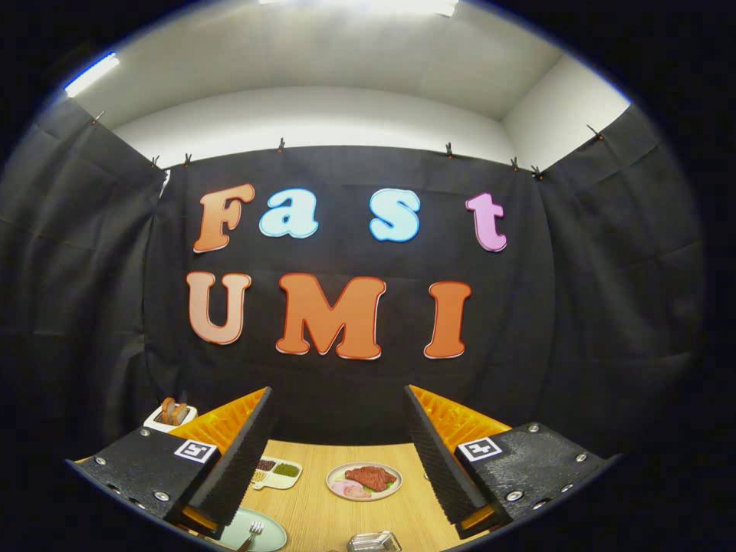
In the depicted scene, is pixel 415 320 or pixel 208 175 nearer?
pixel 415 320

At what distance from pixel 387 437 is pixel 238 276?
2.792ft

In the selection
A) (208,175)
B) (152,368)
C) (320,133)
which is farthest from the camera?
(320,133)

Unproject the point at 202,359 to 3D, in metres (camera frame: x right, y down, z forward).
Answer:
(-0.616, 0.357, 0.745)

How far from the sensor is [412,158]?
3.116ft

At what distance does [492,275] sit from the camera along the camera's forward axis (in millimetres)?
857

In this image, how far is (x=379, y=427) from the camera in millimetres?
723

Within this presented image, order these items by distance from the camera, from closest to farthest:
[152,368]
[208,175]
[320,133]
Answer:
[152,368], [208,175], [320,133]

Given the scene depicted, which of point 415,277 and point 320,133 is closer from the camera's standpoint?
point 415,277

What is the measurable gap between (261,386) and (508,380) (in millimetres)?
917

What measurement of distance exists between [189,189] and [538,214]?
1.59 metres

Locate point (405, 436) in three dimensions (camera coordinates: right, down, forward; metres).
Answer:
(0.153, 0.653, 0.720)

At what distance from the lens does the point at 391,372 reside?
2.510 feet

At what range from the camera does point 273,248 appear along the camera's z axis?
0.83m

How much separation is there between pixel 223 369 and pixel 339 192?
0.86 m

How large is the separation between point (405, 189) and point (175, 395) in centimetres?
135.0

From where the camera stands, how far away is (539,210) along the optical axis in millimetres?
916

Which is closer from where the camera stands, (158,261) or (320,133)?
(158,261)

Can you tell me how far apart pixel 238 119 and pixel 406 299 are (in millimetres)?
1652

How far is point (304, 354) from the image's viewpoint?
0.76m

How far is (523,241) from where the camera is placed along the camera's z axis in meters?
0.90

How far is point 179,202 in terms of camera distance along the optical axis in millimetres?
862

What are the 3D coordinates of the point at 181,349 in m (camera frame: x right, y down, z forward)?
(-0.729, 0.329, 0.751)
